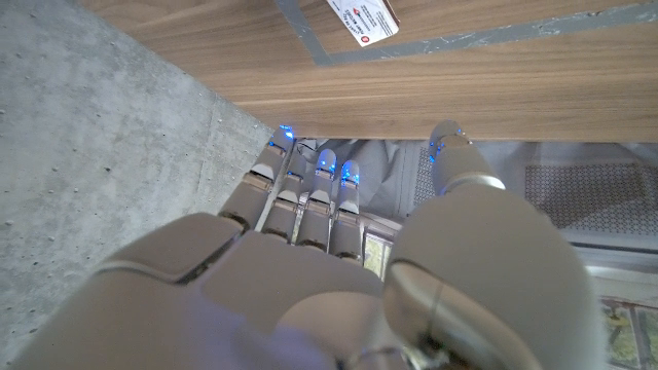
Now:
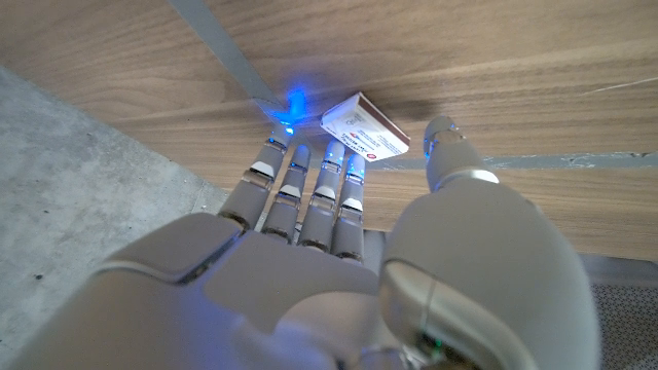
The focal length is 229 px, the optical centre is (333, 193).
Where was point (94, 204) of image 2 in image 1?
[131, 111]
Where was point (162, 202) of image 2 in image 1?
[185, 114]
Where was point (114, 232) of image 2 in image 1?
[152, 138]
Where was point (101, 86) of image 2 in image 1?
out of view
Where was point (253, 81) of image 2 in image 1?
out of view
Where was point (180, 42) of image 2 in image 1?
out of view
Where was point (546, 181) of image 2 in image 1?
[521, 55]
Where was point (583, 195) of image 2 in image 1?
[554, 69]
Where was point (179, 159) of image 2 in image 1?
[193, 70]
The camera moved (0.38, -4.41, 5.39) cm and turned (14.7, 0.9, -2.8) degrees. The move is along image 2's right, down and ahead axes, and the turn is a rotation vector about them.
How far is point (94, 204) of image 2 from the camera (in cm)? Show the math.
Same point in image 1: (131, 111)
Lens distortion: small
Corrected for the turn = (131, 111) rotated by (-14.7, -0.9, 2.8) degrees = (140, 163)
Disparity in x = 140 - 94 = 46 px
Pixels from centre = 140 - 333 = -193 px
Depth = (focal length * move right - pixels from centre * move ahead) / disparity = (229 * 0.38 - (-193) * 5.39) / 46 = (87.02 - (-1040.27)) / 46 = 1127.29 / 46 = 24.5 cm
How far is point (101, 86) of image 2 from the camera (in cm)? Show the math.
Same point in image 1: out of view, so can't triangulate
Depth ≈ 19.1 cm
